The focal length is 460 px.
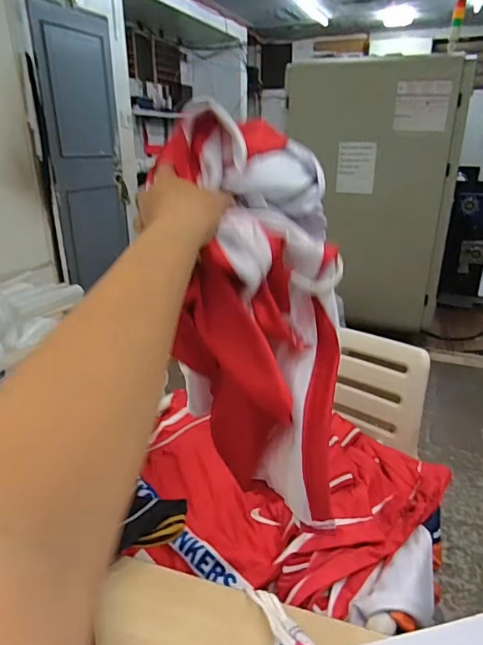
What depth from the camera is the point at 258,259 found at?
0.41 metres

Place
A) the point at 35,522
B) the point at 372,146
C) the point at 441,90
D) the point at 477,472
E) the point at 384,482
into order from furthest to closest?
the point at 372,146 > the point at 441,90 > the point at 477,472 > the point at 384,482 > the point at 35,522

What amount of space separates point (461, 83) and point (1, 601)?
286.4 cm

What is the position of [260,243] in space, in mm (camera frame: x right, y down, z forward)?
(17, -69, 408)

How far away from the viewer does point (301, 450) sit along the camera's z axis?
0.47 metres

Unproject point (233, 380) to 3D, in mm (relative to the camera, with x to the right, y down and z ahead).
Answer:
(-7, 56, 448)

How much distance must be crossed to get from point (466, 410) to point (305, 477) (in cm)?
179.9

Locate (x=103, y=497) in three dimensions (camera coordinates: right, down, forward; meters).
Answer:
(-0.058, 0.074, 0.195)

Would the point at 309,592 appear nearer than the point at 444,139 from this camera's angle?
Yes

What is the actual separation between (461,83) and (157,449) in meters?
2.49

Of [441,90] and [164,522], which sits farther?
[441,90]

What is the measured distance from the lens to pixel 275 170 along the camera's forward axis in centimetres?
45.6

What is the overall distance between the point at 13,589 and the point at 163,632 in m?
0.36

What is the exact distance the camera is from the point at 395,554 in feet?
1.90

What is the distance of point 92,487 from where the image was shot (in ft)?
0.62

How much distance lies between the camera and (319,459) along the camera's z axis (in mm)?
474

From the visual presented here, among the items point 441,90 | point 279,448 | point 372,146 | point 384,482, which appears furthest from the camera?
point 372,146

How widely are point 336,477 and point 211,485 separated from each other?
0.670 ft

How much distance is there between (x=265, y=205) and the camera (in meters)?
0.45

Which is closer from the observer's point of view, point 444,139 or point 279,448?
point 279,448

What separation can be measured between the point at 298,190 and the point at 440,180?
2.49 m

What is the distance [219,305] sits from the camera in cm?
42.8

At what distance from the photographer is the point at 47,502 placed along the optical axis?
16.6cm
